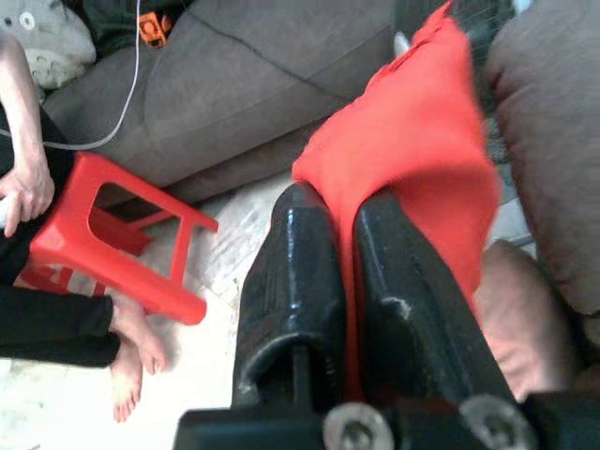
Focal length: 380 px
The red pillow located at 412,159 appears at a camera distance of 3.4 inches.
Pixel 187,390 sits 34.8 inches from the camera.
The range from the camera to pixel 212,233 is 43.4 inches.
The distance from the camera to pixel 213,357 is 35.1 inches.
